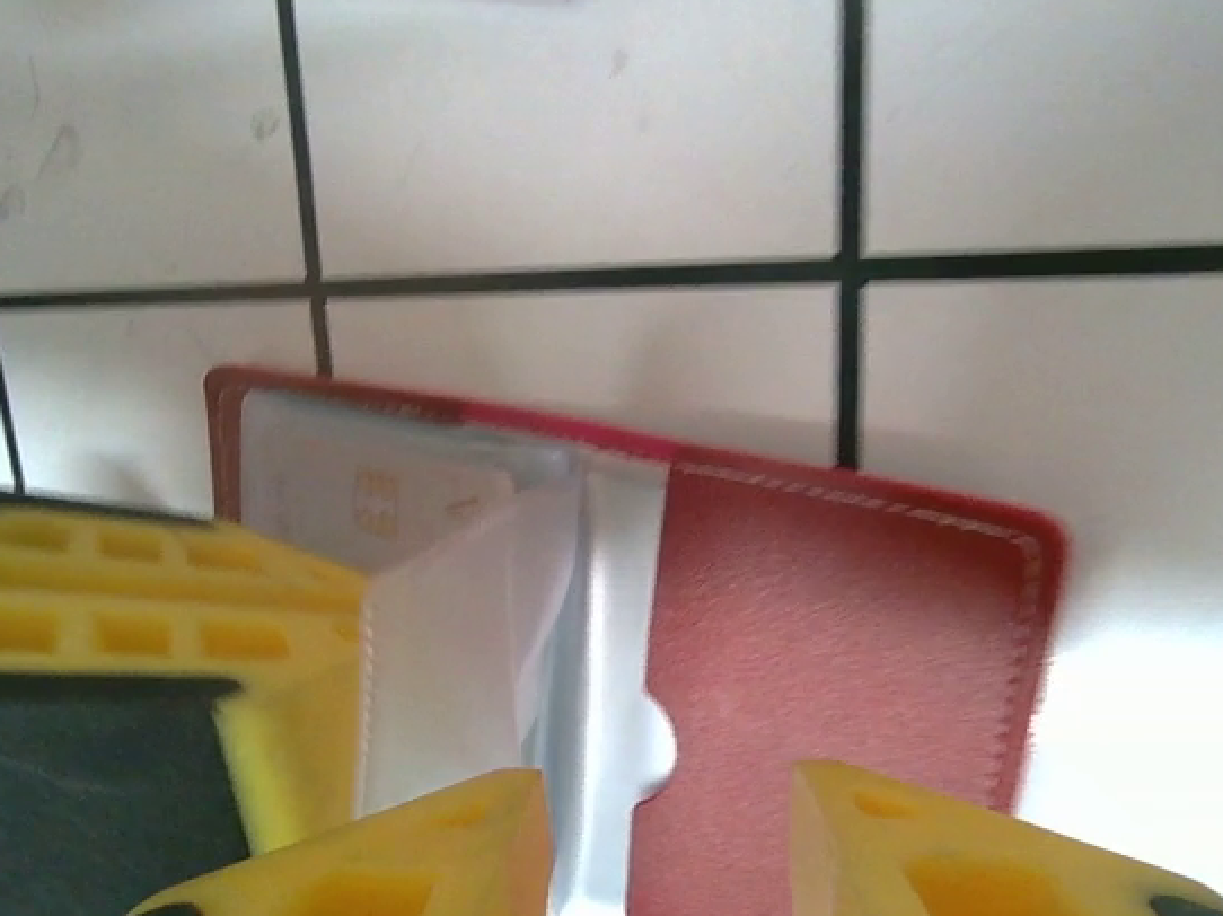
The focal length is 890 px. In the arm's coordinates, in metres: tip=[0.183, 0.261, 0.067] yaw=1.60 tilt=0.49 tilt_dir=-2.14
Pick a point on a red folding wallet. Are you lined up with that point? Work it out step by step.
Red folding wallet: at (829, 682)
Spot straight below the gripper: (800, 641)
Offset right in the picture ~ 0.005 m
Offset up in the picture ~ -0.006 m
Picture right, in the arm's axes = (cos(yaw), sin(yaw)) = (cos(1.60), sin(1.60)) = (-0.029, 1.000)
Picture up, in the arm's axes = (-sin(yaw), cos(yaw)) = (-1.000, -0.029)
Move = offset right * picture right + offset up * picture up = 0.005 * (-0.029, 1.000) + (-0.006) * (-1.000, -0.029) = (0.006, 0.005) m
Target = tip + move = (0.183, 0.261) + (0.006, 0.005) = (0.189, 0.266) m
Length of the move = sqrt(0.006**2 + 0.005**2) = 0.008 m
Lined up (within 0.02 m)? 0.008 < 0.02, so yes
